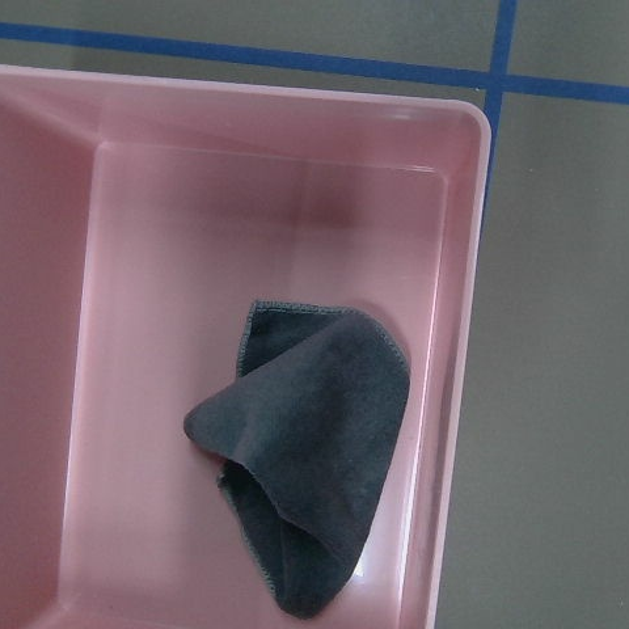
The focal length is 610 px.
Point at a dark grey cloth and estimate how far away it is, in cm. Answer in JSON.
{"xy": [308, 447], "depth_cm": 33.3}
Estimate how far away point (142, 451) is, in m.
0.387
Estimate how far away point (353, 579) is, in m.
0.382
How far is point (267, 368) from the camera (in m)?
0.344
